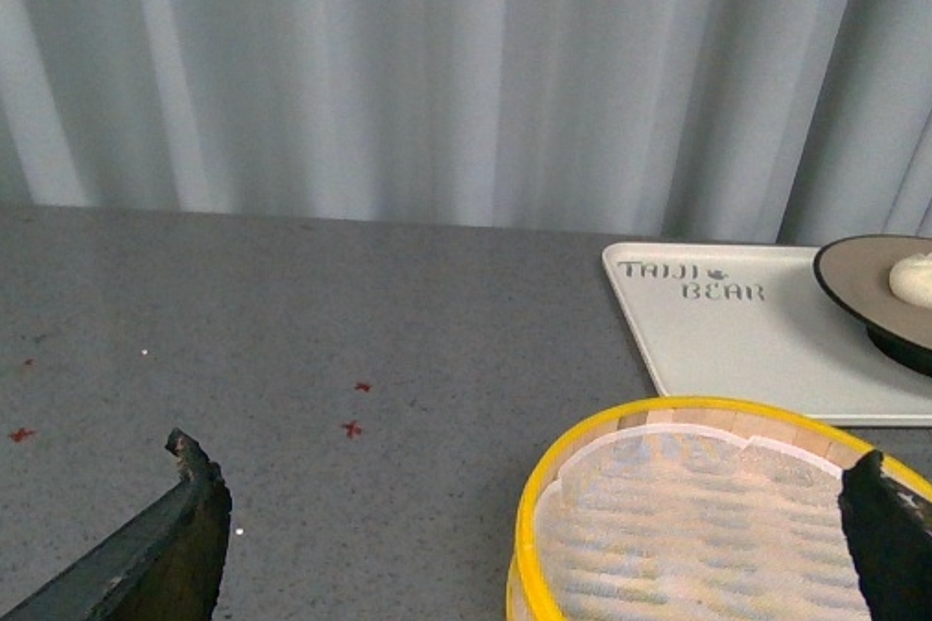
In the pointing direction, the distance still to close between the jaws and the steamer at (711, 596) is 168 mm.
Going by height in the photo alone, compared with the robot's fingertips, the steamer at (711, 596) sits lower.
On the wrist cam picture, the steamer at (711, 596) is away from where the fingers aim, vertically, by 218 mm down.
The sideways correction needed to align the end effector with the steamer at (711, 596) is 112 mm to the right.
